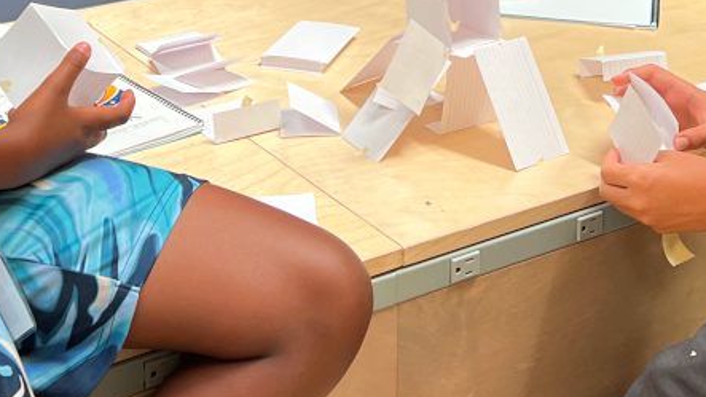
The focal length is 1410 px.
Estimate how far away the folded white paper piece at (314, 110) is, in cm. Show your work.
Opposite edges: (279, 125), (342, 125)
Physical size ≈ 8.1 cm
Size in pixels = 342 − 279 = 63 px
Depth = focal length × physical size / size in pixels = 1410 × 8.1 / 63 = 181.3 cm
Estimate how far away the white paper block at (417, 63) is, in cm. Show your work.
Opposite edges: (427, 29), (393, 104)
Physical size ≈ 10.2 cm
Size in pixels = √((427 − 393)² + (104 − 29)²) = 82 px
Depth = focal length × physical size / size in pixels = 1410 × 10.2 / 82 = 175.4 cm
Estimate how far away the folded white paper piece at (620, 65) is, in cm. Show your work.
Opposite edges: (577, 70), (666, 63)
Physical size ≈ 12.9 cm
Size in pixels = √((666 − 577)² + (70 − 63)²) = 89 px
Depth = focal length × physical size / size in pixels = 1410 × 12.9 / 89 = 204.4 cm
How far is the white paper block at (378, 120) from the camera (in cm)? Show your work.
Opposite edges: (398, 100), (360, 151)
Physical size ≈ 8.1 cm
Size in pixels = √((398 − 360)² + (151 − 100)²) = 64 px
Depth = focal length × physical size / size in pixels = 1410 × 8.1 / 64 = 178.5 cm
